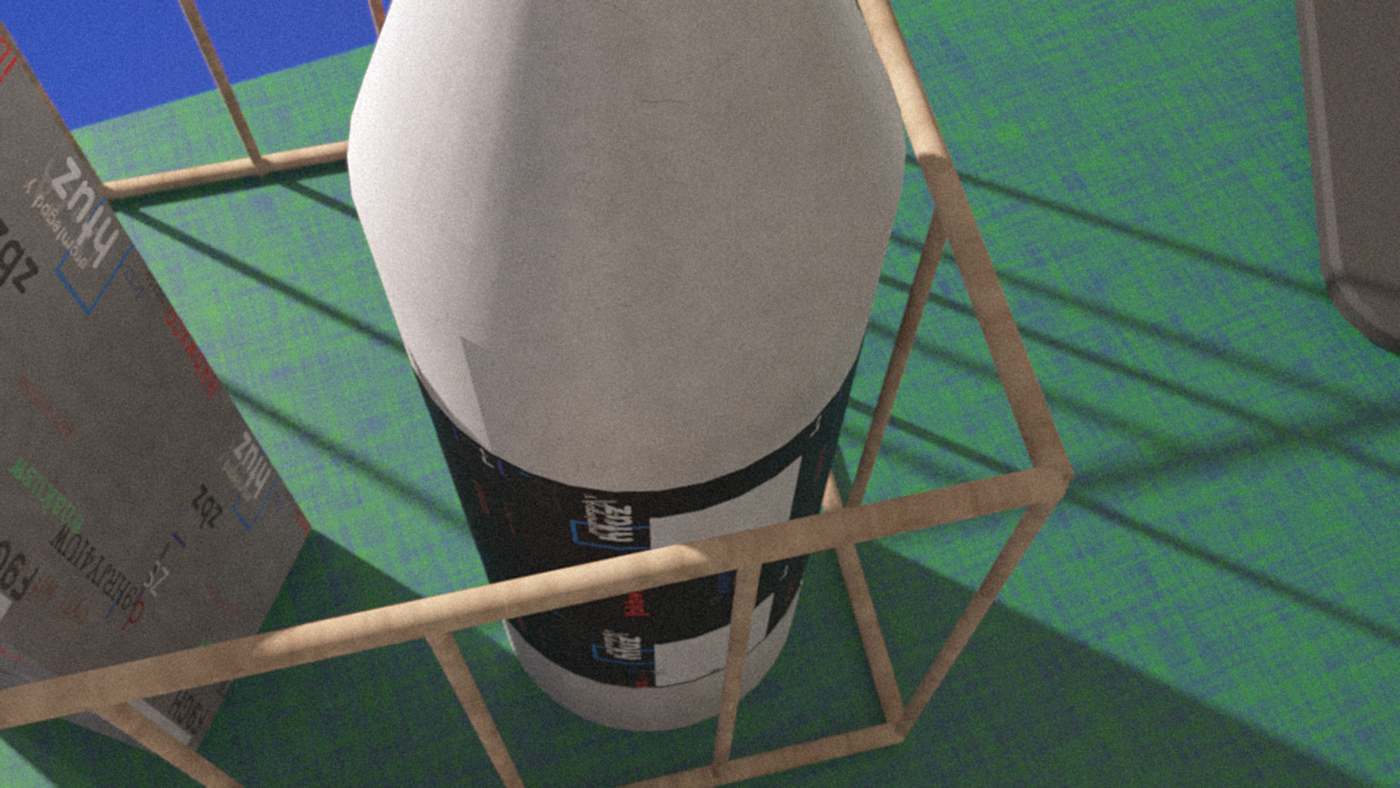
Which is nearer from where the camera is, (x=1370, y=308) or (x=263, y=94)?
(x=1370, y=308)

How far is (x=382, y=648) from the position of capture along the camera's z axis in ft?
1.133

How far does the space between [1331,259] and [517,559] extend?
267mm

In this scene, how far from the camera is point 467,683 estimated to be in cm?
21.4

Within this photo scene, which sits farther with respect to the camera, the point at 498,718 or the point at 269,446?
the point at 269,446

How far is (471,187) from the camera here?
0.160m

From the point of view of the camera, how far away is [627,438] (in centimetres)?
18.7

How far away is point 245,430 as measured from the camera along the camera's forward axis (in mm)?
304

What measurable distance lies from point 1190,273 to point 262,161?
10.76 inches

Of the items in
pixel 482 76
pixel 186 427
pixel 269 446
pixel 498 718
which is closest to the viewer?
pixel 482 76

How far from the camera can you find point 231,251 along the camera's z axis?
398mm

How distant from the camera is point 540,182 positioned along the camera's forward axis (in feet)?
0.508

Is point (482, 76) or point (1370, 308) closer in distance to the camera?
point (482, 76)

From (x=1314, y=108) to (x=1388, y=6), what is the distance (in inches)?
1.96

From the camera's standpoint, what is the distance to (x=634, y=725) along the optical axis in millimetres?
332

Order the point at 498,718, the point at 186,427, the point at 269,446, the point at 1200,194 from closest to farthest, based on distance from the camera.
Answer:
1. the point at 186,427
2. the point at 498,718
3. the point at 269,446
4. the point at 1200,194

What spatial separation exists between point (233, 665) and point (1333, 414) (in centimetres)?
31.0

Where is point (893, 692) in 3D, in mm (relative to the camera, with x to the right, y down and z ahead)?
(47, 73, 337)

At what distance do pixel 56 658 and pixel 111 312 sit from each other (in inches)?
2.69

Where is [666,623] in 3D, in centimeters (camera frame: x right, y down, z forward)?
(-0.6, 4.4, 26.1)

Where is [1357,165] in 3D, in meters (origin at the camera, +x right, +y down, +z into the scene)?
(0.194, -0.067, 0.407)

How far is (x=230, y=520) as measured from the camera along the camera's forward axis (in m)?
0.311

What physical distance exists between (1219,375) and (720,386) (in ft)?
0.825
